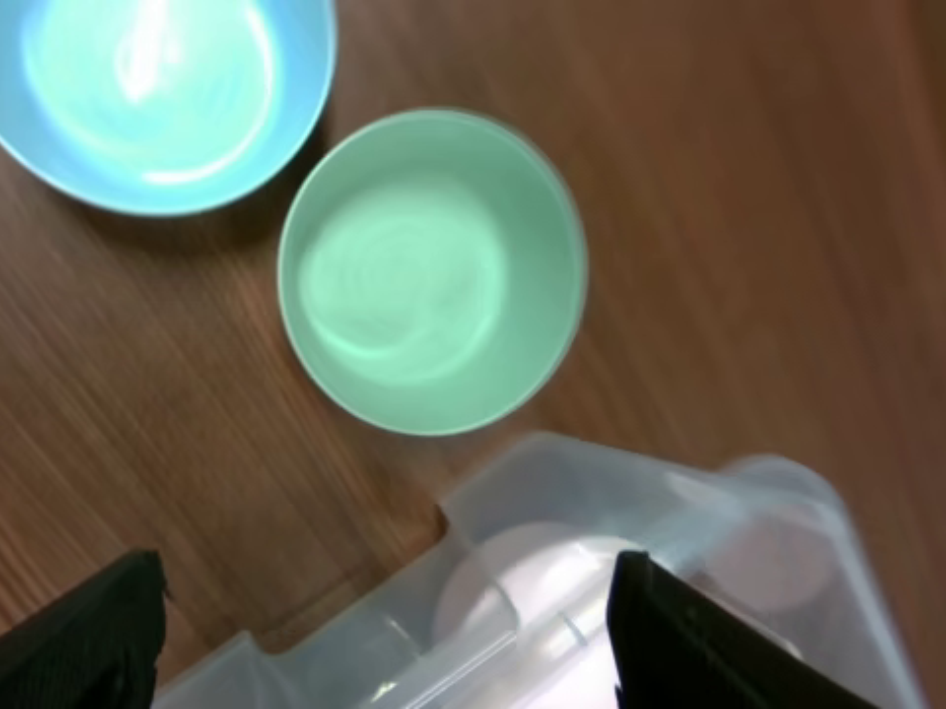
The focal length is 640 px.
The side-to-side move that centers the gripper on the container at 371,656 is 1 centimeter to the left.
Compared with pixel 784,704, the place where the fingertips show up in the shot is higher.
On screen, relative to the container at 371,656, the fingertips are higher.
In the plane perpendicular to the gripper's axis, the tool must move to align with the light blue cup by 9 centimeters to the left and 5 centimeters up.
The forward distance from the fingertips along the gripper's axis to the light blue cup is 19 centimeters.
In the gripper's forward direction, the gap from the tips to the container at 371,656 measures 13 centimeters.
